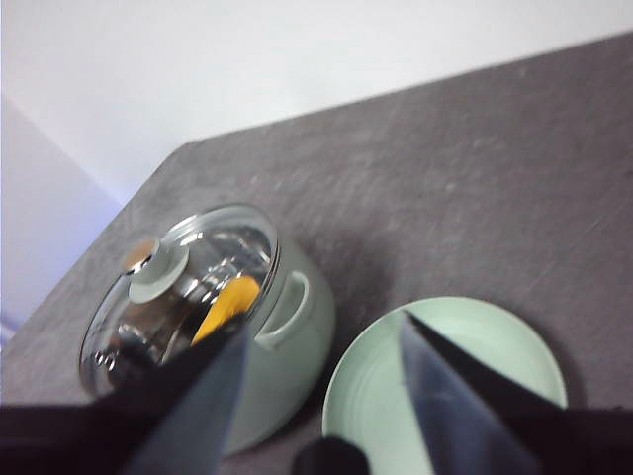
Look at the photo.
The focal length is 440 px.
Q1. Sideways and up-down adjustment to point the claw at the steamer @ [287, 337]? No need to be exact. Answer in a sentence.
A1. The planar move that aligns the end effector with the steamer @ [287, 337] is 0.03 meters to the left and 0.14 meters down.

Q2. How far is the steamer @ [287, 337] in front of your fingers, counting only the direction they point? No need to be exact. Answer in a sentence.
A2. The fingertips would draw even with the steamer @ [287, 337] after a forward move of 0.20 meters.

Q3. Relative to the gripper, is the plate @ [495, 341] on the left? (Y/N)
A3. N

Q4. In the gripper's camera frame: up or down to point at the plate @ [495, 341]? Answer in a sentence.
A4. For pointing at the plate @ [495, 341], the required shift in the wrist image is down.

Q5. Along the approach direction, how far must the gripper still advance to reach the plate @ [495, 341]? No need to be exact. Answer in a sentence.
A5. Ignoring sideways offset, the plate @ [495, 341] is ahead of the fingertips along the gripper's pointing direction by 0.21 meters.

